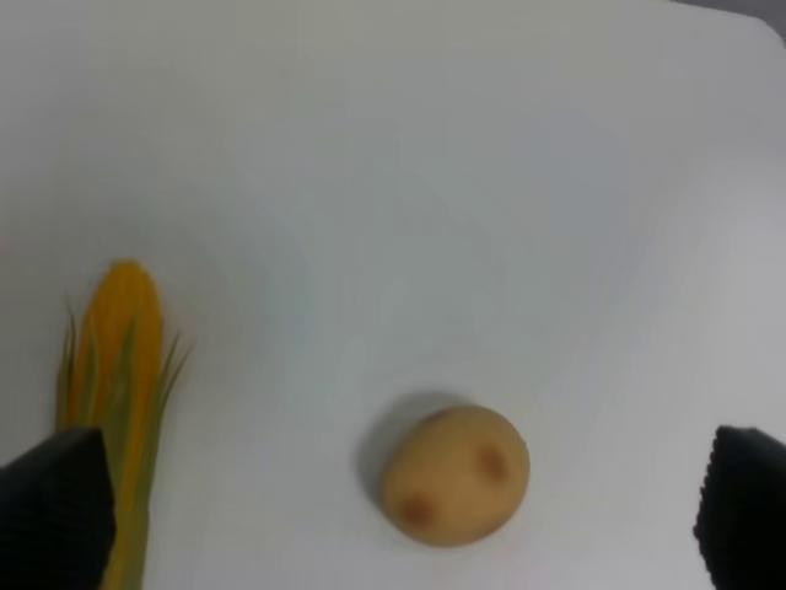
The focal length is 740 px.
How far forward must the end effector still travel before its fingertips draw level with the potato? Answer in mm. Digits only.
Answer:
188
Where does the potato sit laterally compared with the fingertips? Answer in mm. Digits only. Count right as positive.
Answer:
27
